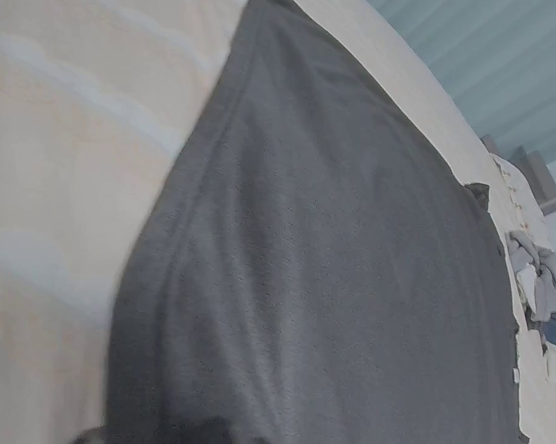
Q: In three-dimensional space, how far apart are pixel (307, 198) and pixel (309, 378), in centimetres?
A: 9 cm.
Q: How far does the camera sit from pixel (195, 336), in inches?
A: 4 in.
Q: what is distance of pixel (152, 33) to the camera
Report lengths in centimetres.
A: 16 cm.
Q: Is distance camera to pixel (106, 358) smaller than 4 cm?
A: Nope.
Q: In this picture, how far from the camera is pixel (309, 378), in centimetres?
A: 12 cm.
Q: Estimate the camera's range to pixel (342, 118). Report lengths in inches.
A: 10 in.
